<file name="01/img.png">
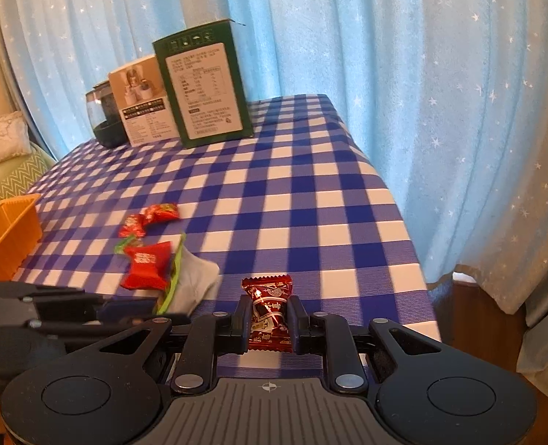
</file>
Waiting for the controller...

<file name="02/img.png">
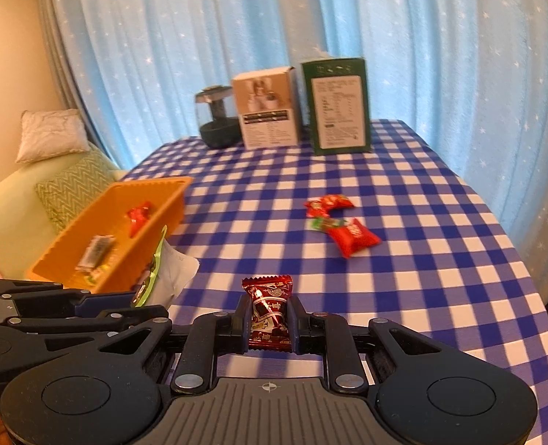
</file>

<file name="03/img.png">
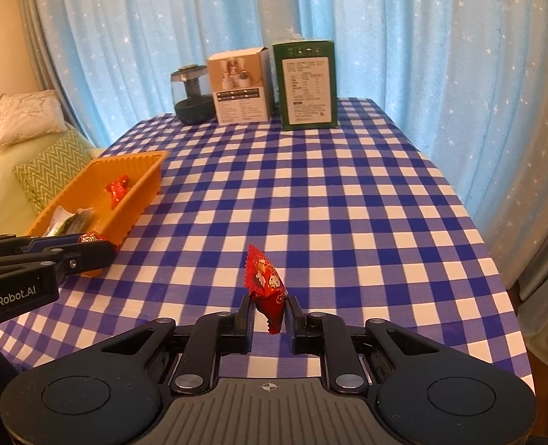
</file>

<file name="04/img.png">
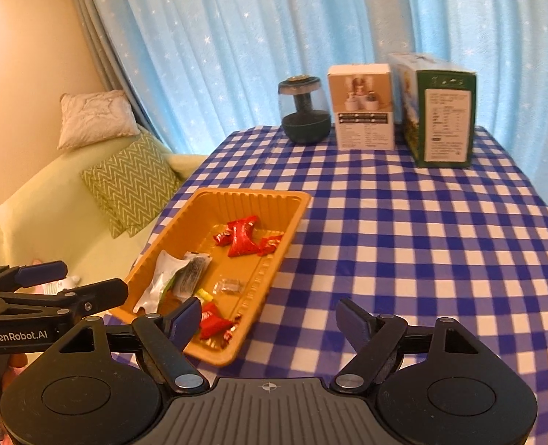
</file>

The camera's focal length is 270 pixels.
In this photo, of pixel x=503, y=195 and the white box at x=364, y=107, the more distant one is the white box at x=364, y=107.
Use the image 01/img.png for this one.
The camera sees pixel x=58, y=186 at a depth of 18.3 inches.
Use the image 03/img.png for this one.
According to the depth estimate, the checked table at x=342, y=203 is 15.3 inches from the camera.
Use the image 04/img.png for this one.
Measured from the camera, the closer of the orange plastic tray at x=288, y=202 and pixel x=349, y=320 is pixel x=349, y=320.
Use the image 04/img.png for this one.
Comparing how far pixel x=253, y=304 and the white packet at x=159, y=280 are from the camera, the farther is the white packet at x=159, y=280.
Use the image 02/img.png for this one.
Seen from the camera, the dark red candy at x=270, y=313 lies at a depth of 5.2 inches.
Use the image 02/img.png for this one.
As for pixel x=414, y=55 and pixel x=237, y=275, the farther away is pixel x=414, y=55.
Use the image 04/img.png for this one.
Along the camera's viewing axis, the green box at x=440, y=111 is 15.9 inches out.
